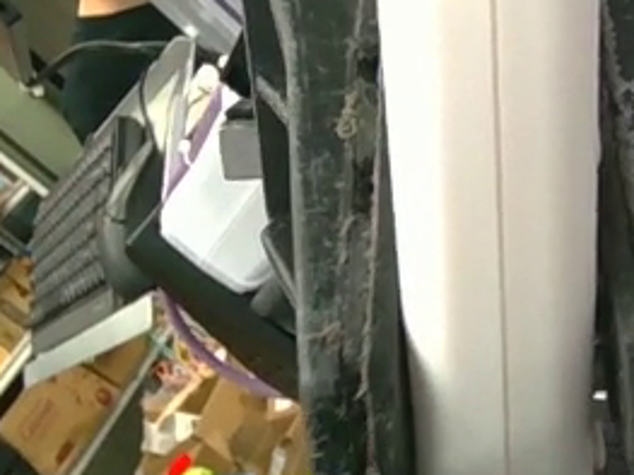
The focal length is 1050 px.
For the spot at [529, 18] versus the spot at [627, 191], closer to the camera is the spot at [529, 18].
The distance between the lens and the spot at [459, 107] is 8.0 cm.
In camera coordinates, the spot at [196, 295] has a depth of 48.5 cm.
The straight-line distance between the spot at [239, 237] and the spot at [526, 420] is 34.8 cm.
Measured from the camera, the spot at [239, 237] is 43.3 cm away.
Measured in 3D, the distance from the spot at [529, 18] to the spot at [196, 295] is 41.6 cm.
